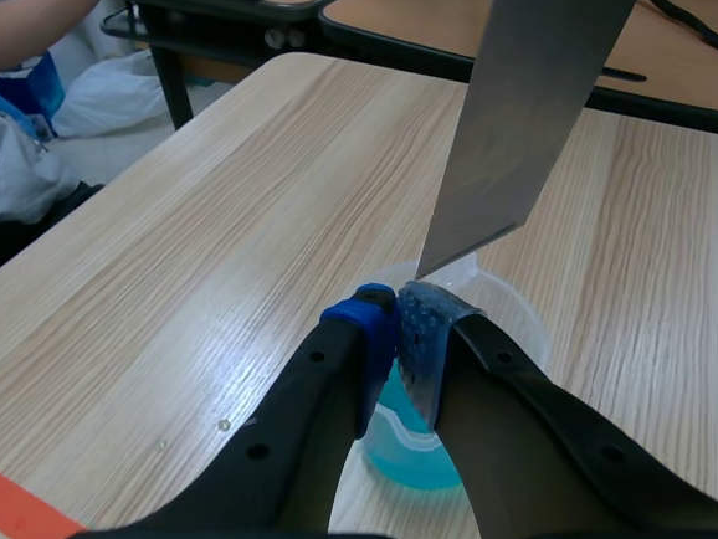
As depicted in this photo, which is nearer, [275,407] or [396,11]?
[275,407]

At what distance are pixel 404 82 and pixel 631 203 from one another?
0.910 feet

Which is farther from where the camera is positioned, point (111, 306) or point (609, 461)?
point (111, 306)

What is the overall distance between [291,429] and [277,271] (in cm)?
29.3

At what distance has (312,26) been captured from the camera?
2.815 feet

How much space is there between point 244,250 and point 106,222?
0.407 ft

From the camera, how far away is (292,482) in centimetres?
6.3

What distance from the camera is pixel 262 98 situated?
535 mm

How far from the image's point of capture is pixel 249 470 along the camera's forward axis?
6.4 centimetres

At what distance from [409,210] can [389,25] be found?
0.38 metres

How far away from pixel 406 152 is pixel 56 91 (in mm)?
1870

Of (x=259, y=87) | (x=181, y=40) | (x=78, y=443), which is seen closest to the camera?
(x=78, y=443)

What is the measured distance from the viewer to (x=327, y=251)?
1.222ft

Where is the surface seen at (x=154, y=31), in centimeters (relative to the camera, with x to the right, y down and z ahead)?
(-45.8, -53.3, 110.0)

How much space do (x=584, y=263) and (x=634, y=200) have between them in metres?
0.10

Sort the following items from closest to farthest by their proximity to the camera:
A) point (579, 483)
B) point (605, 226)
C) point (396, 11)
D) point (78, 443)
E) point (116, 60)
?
1. point (579, 483)
2. point (78, 443)
3. point (605, 226)
4. point (396, 11)
5. point (116, 60)

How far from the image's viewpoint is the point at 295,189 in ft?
1.39

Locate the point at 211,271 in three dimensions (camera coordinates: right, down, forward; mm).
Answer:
(-109, 2, 361)

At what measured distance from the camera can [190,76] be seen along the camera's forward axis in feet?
4.71

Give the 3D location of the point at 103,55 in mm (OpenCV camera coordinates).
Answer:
(-1038, -872, 1990)

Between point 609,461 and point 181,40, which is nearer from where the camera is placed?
point 609,461

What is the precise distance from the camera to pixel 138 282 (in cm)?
35.4

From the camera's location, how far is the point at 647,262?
14.17 inches
